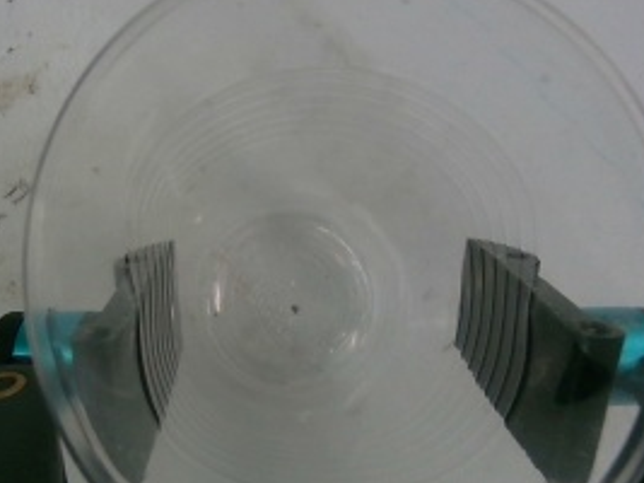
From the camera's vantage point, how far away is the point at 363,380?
13.4 cm

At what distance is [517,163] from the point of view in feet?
0.524

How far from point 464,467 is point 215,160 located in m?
0.102

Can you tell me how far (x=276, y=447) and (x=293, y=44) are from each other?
0.113m

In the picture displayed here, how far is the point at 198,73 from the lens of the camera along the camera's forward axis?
0.485 ft

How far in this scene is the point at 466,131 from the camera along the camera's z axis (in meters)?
0.159

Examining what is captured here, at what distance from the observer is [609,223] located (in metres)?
0.160

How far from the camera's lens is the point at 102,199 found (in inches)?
5.21

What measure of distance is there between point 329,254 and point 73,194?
6.9 centimetres

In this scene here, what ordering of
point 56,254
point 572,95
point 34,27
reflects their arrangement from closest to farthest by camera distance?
point 56,254 < point 34,27 < point 572,95

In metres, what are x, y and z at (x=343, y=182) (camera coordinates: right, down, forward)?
(0.006, -0.016, 0.147)

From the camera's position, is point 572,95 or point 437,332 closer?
point 437,332

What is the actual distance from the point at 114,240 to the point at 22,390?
0.073 meters

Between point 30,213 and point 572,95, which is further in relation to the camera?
point 572,95

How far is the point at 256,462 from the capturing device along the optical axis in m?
0.124

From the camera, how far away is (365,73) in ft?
0.521

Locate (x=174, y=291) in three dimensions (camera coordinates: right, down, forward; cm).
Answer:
(-3.8, 1.3, 13.1)

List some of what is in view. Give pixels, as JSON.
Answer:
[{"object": "single clear cup", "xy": [358, 266]}]
